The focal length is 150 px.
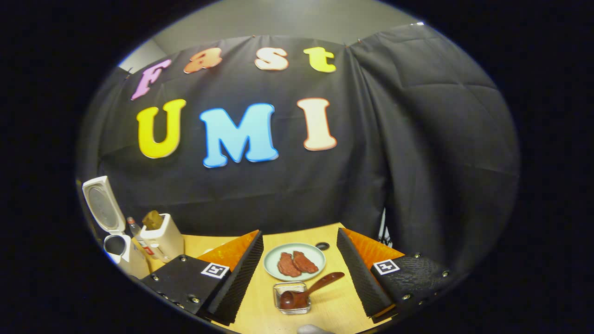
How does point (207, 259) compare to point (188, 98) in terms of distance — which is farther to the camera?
point (188, 98)

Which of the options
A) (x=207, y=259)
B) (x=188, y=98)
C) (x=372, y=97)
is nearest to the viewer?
(x=207, y=259)

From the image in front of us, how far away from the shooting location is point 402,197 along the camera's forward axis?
585 millimetres

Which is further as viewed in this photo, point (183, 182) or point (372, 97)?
point (372, 97)

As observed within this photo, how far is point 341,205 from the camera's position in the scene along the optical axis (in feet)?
2.413

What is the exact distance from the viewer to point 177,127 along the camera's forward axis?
49.7cm

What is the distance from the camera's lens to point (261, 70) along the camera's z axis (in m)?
0.605

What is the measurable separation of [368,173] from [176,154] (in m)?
0.938

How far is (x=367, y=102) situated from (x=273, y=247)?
37.50 inches

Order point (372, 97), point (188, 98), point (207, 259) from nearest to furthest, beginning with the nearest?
point (207, 259) → point (188, 98) → point (372, 97)

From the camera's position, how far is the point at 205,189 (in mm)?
577

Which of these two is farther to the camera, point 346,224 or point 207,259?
point 346,224

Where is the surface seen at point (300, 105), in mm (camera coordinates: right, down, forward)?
(10, -356, 672)

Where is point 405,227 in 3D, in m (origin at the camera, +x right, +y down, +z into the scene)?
(0.532, 0.327, 0.552)

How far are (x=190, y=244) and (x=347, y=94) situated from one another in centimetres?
117.5

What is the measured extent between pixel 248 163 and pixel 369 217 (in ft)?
2.293

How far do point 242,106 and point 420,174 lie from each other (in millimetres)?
900

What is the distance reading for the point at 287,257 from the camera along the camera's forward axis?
41.0 centimetres

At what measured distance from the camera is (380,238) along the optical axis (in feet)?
2.523

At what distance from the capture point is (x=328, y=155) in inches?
28.12

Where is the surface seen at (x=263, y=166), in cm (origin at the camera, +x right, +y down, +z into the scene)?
(-15.6, -1.5, 65.1)

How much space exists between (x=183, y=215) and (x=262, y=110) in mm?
702

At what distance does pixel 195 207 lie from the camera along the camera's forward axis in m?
0.563
